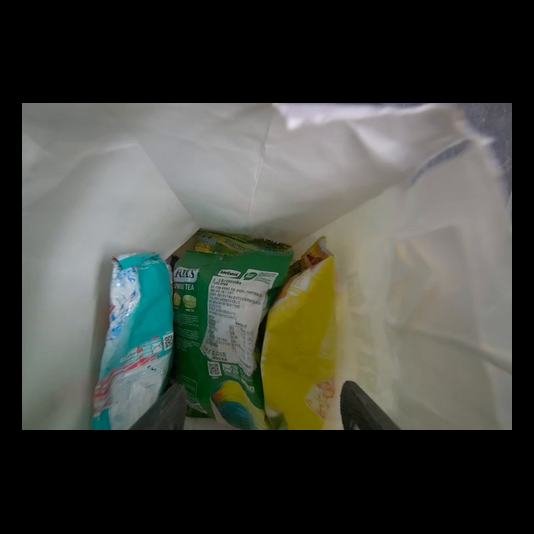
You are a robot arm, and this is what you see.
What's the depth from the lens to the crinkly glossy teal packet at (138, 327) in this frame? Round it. Along the camera's viewing axis, the crinkly glossy teal packet at (138, 327) is 16 cm out.
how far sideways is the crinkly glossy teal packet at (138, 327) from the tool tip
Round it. The lateral offset of the crinkly glossy teal packet at (138, 327) from the gripper fingertips is 9 cm to the left.
